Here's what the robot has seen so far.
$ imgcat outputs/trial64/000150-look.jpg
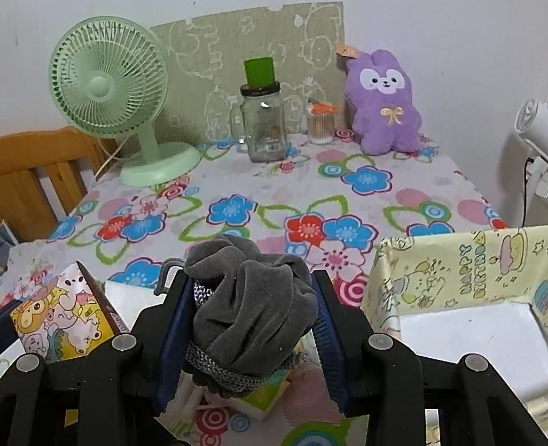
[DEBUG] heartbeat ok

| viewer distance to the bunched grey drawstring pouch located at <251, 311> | 98 mm |
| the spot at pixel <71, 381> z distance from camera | 64 mm |
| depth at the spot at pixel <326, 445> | 207 mm |
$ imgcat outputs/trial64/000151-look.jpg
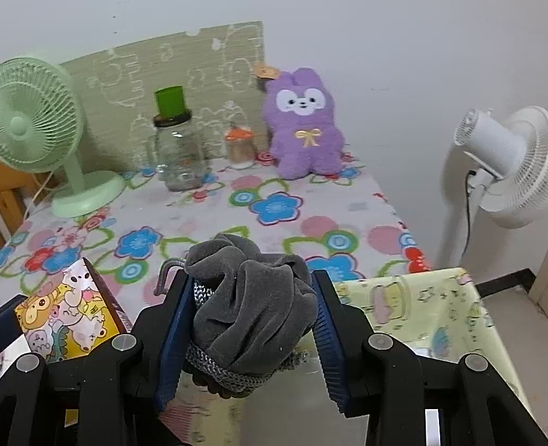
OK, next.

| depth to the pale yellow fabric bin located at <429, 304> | 244 mm |
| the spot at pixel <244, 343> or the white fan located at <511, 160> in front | The spot at pixel <244, 343> |
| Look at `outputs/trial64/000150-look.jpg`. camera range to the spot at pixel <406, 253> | 239 mm |
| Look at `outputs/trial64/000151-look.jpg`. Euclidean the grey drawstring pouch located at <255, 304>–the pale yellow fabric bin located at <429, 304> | 202 mm |
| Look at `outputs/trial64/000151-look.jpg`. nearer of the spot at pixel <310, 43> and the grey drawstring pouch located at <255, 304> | The grey drawstring pouch located at <255, 304> |
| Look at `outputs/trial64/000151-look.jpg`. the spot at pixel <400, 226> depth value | 447 mm |
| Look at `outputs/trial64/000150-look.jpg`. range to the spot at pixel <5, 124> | 674 mm |
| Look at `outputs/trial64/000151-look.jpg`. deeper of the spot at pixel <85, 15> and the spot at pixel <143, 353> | The spot at pixel <85, 15> |
